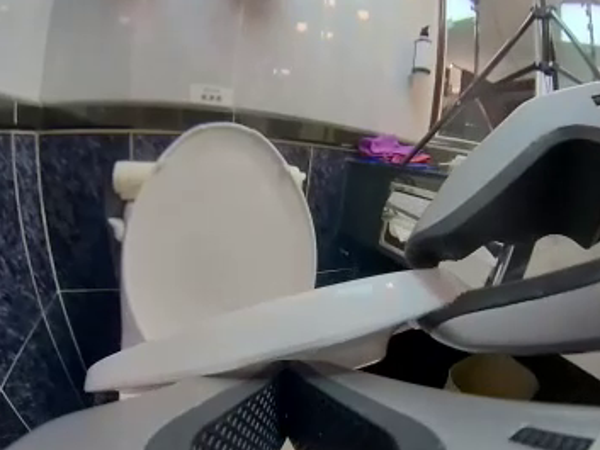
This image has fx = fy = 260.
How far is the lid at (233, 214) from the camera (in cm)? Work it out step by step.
Physical span ≈ 33.5 cm
Edges: (122, 251), (301, 192)
Span in the image = √((301 − 122)² + (251 − 192)²) = 188 px
Distance from the camera = focal length × physical span / span in the image = 260 × 33.5 / 188 = 46.3 cm
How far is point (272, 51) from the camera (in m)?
0.57
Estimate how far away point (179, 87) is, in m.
0.52
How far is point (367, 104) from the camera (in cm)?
71.8
